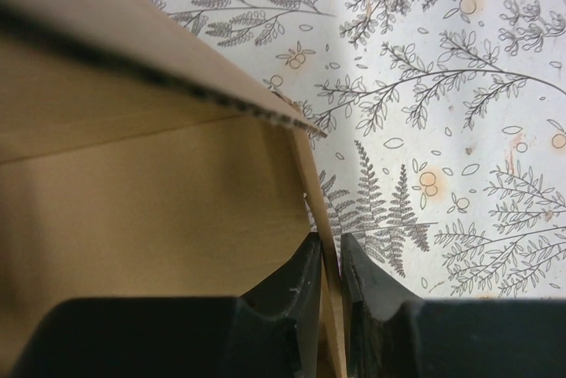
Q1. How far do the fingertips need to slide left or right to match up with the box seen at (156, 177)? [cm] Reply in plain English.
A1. Looks like 8 centimetres to the left.

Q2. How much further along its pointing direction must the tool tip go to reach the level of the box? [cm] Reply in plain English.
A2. Still 3 centimetres.

